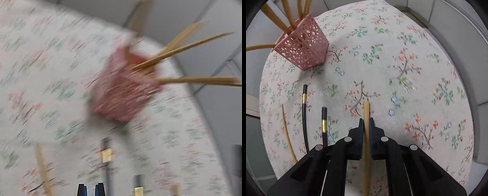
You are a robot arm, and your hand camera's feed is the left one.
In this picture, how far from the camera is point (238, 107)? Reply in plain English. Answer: The estimated depth of point (238, 107) from the camera is 81.4 cm.
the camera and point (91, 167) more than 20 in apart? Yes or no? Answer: No
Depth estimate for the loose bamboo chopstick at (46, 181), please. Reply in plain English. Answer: The estimated depth of the loose bamboo chopstick at (46, 181) from the camera is 20.8 cm.
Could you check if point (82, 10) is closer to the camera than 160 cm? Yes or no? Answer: Yes
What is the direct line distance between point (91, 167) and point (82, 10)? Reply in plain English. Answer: As the crow flies, point (91, 167) to point (82, 10) is 94.4 cm.
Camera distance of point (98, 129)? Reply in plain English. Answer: In camera coordinates, point (98, 129) has a depth of 30.0 cm.
